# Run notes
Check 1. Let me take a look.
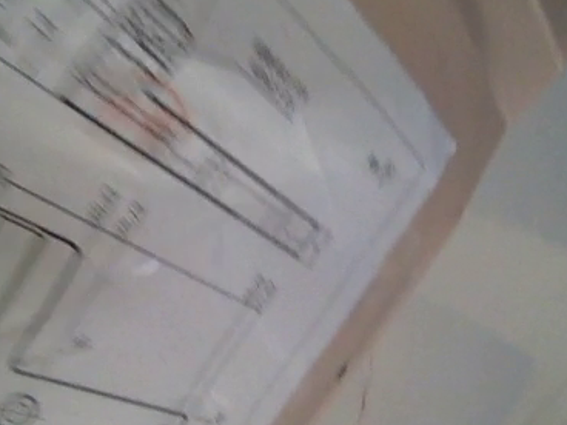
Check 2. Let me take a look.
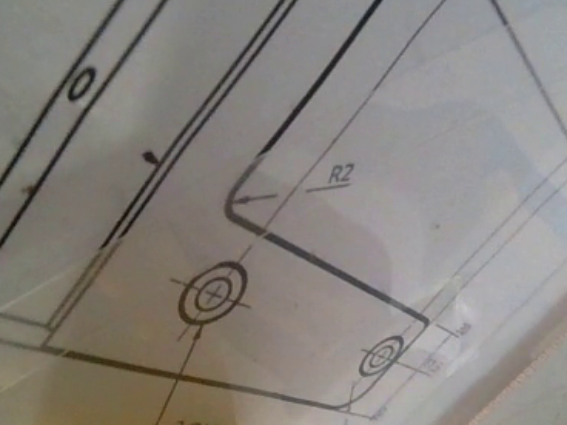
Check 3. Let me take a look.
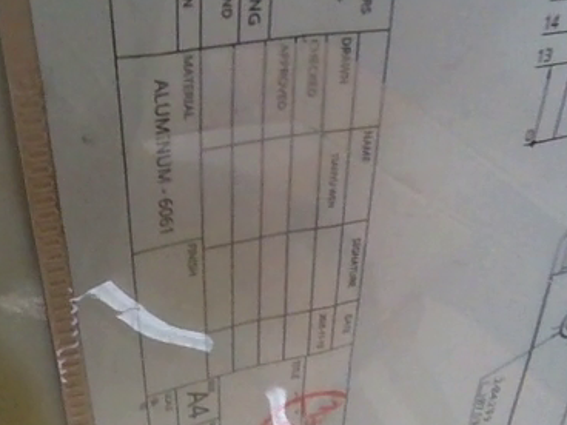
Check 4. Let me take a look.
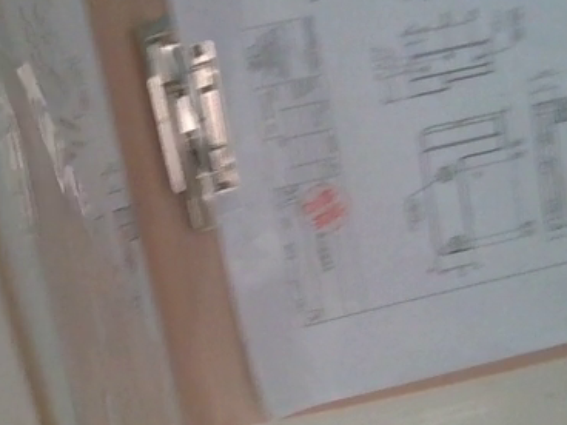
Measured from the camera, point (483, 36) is 312 mm away.
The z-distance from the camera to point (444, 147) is 312 mm.
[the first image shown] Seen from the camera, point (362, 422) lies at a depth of 206 mm.
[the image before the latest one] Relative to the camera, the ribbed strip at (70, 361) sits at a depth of 85 mm.
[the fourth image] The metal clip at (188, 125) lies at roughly 286 mm from the camera.
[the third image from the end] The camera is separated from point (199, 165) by 53 mm.
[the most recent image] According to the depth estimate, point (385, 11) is 301 mm from the camera.
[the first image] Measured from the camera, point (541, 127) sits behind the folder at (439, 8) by 57 mm.
